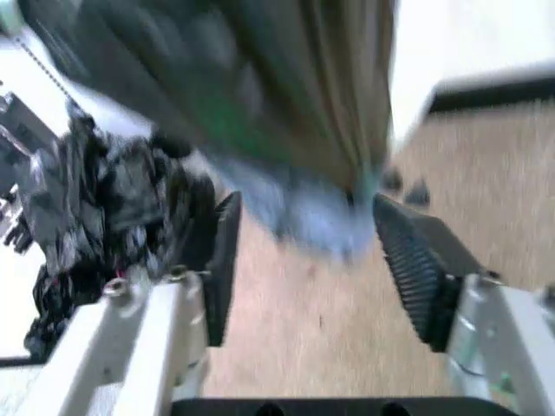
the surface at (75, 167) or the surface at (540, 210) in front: The surface at (540, 210)
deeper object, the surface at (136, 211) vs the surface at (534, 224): The surface at (136, 211)
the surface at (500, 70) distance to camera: 480 mm
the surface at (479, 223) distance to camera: 440 mm
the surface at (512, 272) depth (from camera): 382 mm
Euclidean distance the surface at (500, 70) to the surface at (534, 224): 211 mm
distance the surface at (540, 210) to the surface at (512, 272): 92 mm
